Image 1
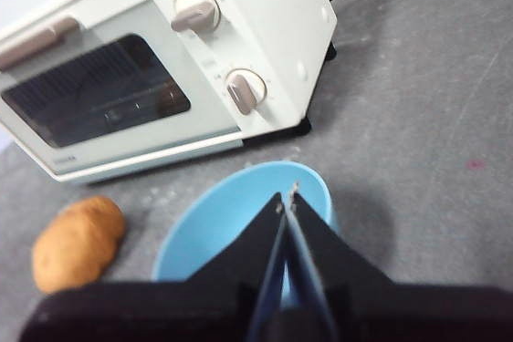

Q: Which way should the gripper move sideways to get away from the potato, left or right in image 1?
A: Right
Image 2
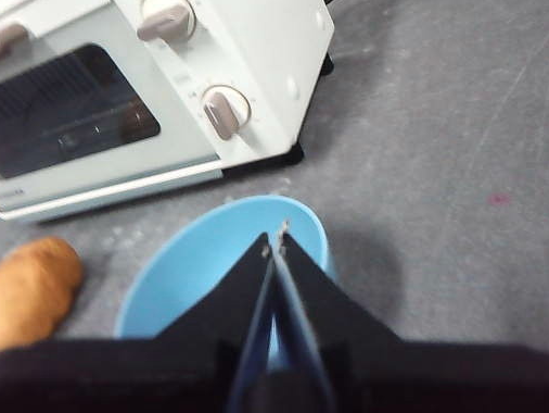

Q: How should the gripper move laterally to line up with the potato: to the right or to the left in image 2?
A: Left
